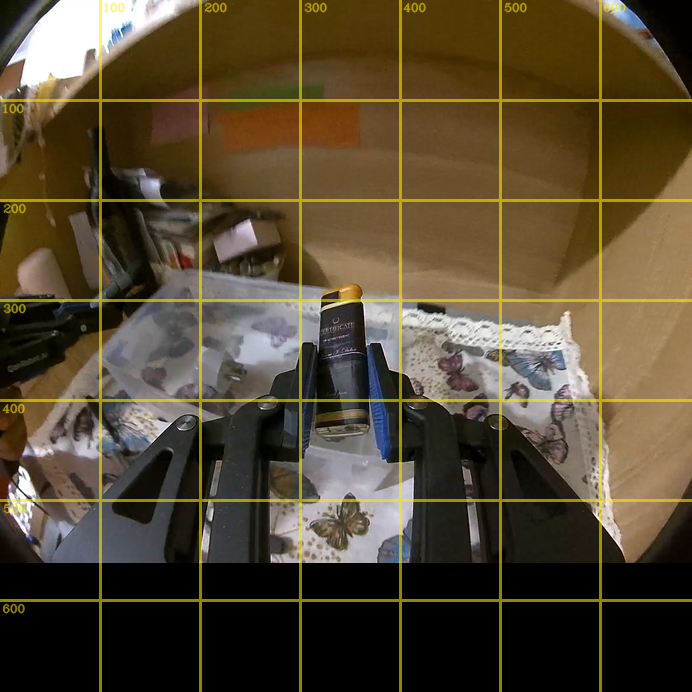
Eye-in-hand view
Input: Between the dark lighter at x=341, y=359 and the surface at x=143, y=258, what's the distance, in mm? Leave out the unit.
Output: 355
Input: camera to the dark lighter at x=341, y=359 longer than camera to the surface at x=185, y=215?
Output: no
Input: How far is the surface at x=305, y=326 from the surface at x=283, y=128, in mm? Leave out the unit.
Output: 267
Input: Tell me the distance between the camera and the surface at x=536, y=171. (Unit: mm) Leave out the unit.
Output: 249
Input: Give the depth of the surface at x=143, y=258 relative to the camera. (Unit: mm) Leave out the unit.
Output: 311
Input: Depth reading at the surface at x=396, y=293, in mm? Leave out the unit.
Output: 402
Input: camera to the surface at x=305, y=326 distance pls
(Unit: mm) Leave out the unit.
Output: 326
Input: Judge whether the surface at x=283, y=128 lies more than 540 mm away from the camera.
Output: no
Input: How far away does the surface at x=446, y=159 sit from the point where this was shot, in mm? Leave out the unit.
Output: 285
